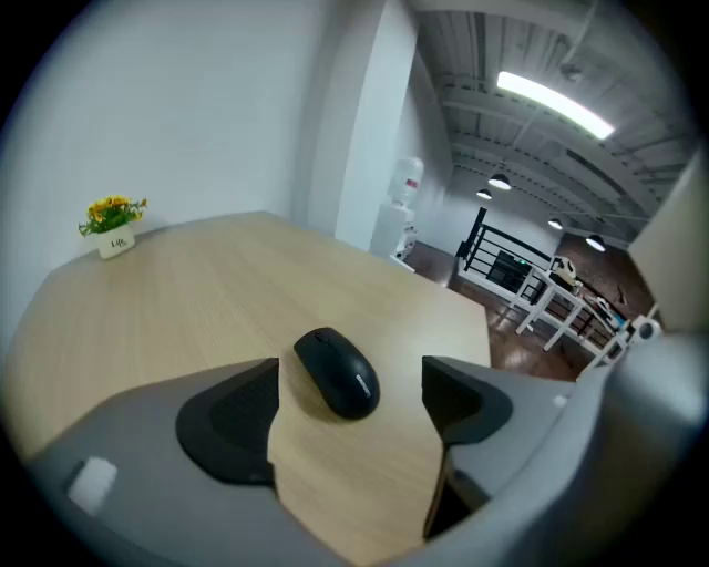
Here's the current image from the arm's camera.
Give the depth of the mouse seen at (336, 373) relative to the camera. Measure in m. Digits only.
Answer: 0.153
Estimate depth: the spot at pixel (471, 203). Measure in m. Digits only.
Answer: 4.737
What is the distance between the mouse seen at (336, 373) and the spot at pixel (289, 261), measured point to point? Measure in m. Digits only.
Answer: 0.301
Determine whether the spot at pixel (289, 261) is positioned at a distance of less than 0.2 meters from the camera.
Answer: Nope
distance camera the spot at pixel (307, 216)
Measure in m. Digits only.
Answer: 1.046
